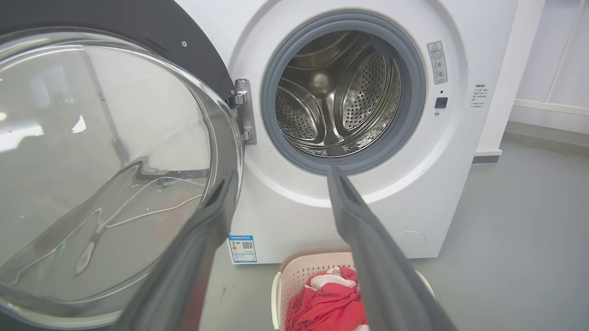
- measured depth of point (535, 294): 54.3 cm
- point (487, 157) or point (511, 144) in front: point (487, 157)
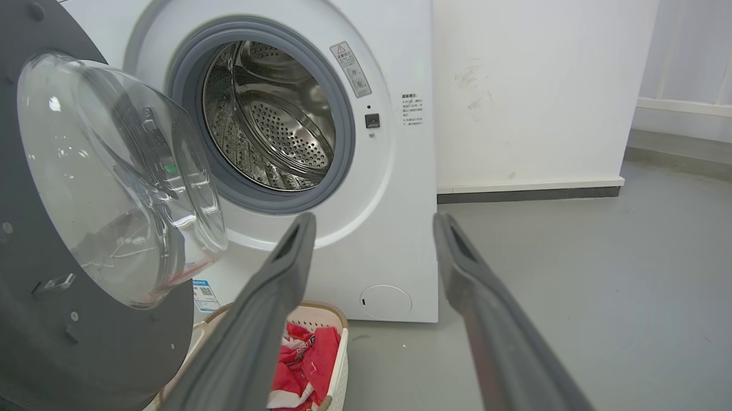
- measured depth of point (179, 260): 31.2 cm
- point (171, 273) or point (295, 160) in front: point (171, 273)
